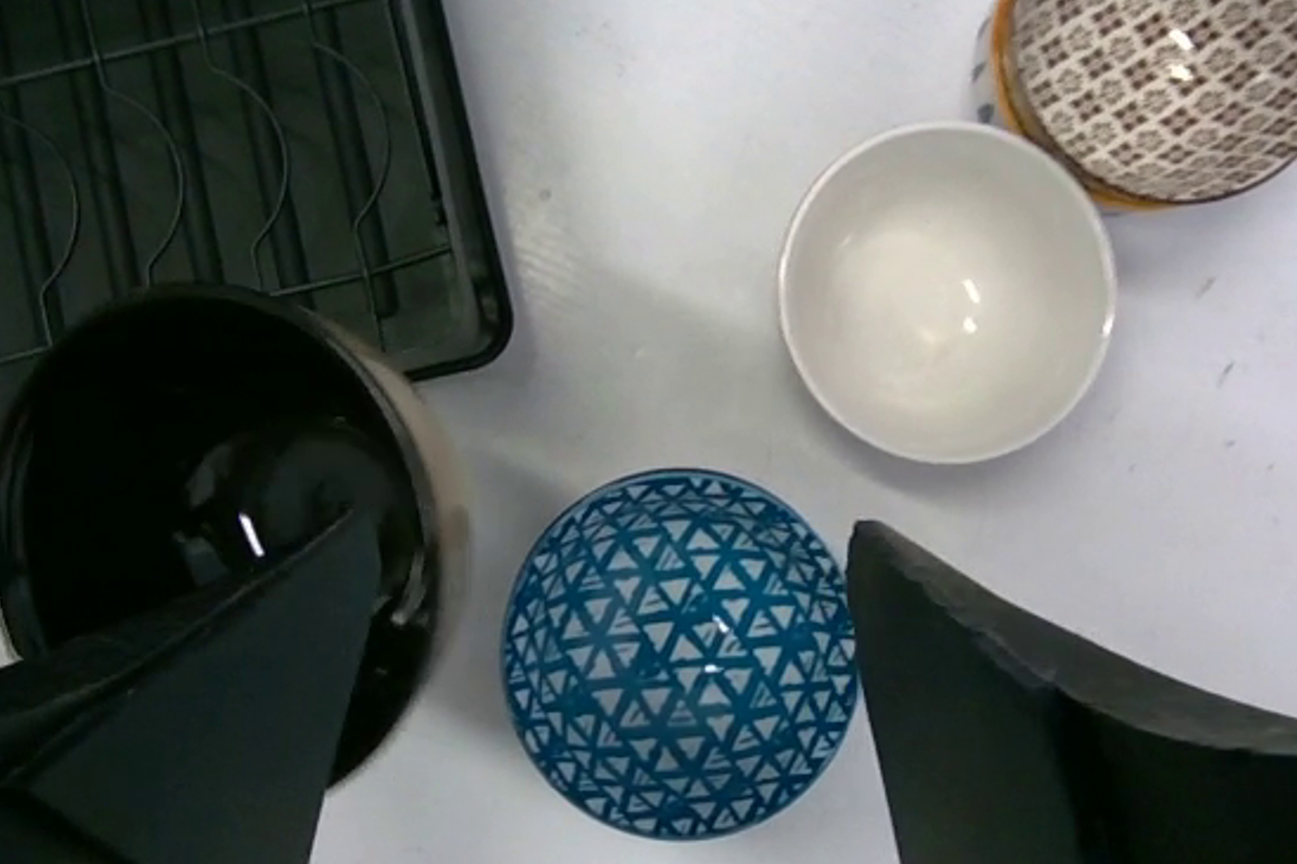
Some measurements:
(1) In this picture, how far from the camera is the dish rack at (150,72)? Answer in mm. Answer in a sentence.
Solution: The range from the camera to the dish rack at (150,72) is 338 millimetres.
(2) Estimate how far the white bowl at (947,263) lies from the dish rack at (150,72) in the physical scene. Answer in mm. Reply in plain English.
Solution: Straight-line distance, the dish rack at (150,72) to the white bowl at (947,263): 307 millimetres.
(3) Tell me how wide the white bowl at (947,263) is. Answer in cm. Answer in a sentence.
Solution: The white bowl at (947,263) is approximately 11.5 centimetres in width.
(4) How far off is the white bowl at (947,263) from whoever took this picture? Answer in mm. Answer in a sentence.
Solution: The white bowl at (947,263) lies at roughly 359 millimetres from the camera.
